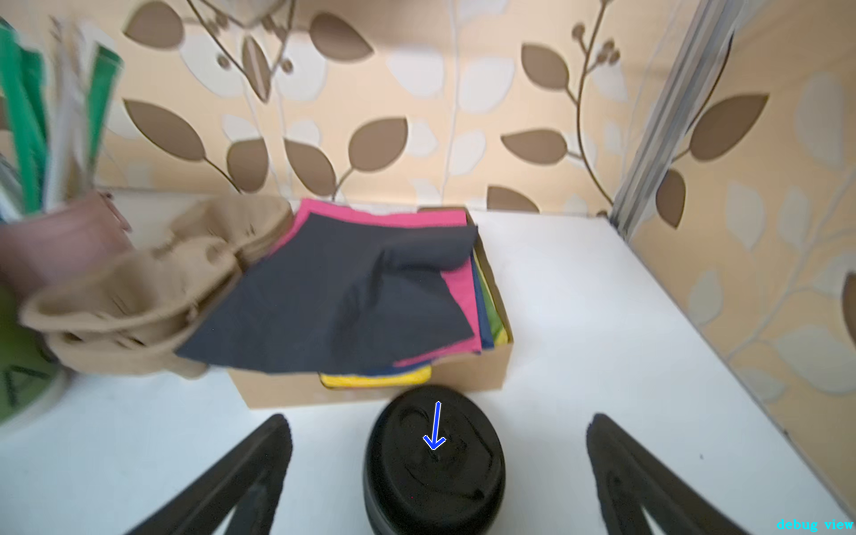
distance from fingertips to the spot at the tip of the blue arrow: 4.0 inches.
